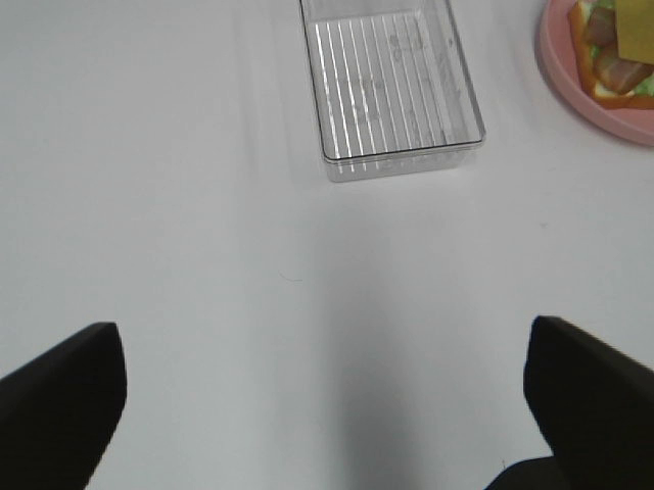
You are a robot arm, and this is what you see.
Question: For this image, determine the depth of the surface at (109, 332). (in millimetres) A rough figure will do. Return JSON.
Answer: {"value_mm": 112}

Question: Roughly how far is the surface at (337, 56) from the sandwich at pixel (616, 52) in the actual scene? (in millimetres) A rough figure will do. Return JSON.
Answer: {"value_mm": 249}

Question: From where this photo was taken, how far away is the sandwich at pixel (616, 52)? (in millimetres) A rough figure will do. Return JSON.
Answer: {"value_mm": 450}

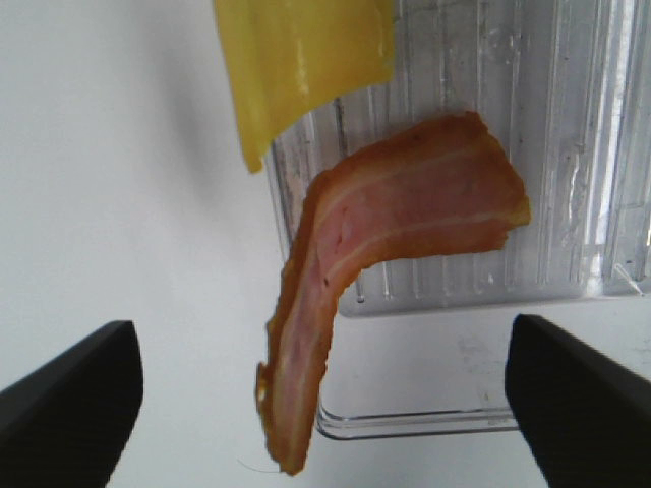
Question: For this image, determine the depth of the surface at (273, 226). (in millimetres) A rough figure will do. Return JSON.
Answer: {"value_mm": 177}

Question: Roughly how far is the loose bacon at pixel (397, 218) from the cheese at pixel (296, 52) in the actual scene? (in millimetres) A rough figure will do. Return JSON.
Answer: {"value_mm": 70}

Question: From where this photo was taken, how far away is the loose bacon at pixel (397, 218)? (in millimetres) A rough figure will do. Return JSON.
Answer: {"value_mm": 168}

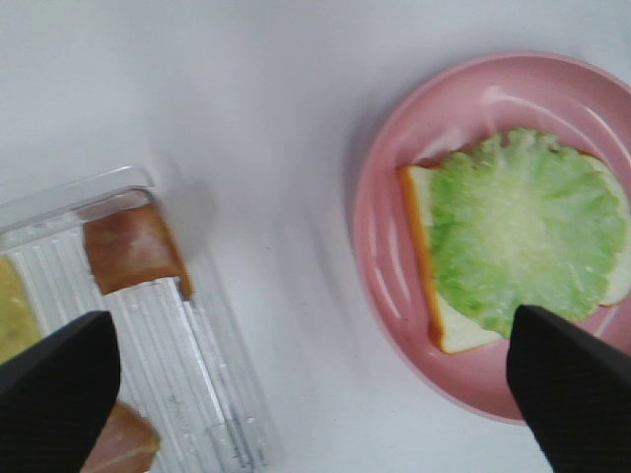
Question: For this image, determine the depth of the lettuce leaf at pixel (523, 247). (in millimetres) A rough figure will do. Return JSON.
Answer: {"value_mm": 283}

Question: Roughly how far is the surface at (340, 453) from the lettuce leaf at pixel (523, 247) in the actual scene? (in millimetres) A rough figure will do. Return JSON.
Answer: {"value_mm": 166}

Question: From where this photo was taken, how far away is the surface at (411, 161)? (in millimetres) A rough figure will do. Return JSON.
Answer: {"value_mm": 294}

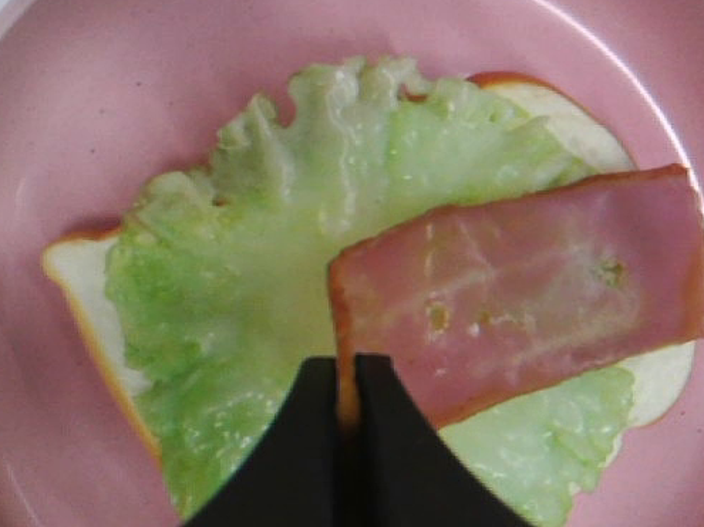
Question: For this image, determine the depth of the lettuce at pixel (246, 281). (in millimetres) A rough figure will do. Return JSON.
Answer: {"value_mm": 145}

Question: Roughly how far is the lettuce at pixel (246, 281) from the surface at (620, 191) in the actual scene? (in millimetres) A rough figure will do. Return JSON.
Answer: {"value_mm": 84}

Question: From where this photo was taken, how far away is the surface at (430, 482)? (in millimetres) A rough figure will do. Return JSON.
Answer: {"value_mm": 81}

